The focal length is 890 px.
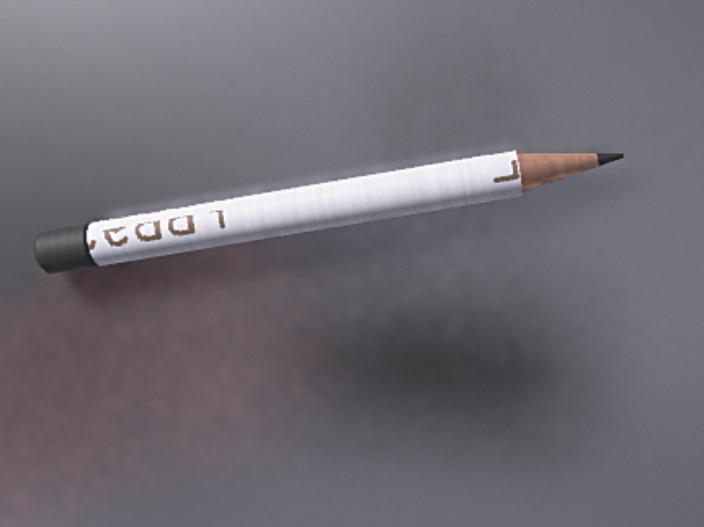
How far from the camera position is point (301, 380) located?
0.20 m

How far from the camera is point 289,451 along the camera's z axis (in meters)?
0.20

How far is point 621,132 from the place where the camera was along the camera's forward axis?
0.18 meters

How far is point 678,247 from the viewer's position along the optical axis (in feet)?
0.61

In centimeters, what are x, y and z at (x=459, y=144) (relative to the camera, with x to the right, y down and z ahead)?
(2.3, -2.5, 18.8)

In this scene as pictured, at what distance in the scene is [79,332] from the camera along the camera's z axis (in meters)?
0.20

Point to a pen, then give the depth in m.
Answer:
(307, 208), 0.184 m

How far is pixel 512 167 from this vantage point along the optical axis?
0.18 metres

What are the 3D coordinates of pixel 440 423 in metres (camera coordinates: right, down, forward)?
(0.020, 0.036, 0.199)

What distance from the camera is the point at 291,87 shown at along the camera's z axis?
0.19 metres

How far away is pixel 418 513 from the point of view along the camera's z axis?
20.3 cm
